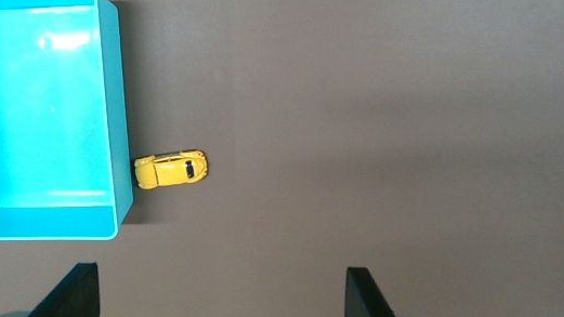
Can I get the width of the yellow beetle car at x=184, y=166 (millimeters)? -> 45 mm
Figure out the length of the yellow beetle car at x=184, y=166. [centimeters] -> 10.6 cm
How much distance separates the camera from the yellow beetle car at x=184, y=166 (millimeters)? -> 599 mm
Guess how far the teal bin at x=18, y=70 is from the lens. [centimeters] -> 61.4 cm
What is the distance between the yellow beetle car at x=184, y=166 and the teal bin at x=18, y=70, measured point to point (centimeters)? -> 28.4 cm
